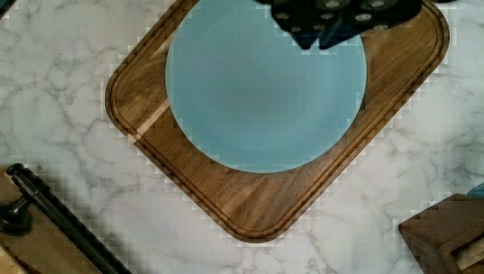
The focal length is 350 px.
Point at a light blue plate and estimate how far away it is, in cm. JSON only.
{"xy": [264, 97], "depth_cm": 45.7}
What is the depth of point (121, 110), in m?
0.490
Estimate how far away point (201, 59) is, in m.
0.467
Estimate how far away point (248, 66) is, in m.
0.463
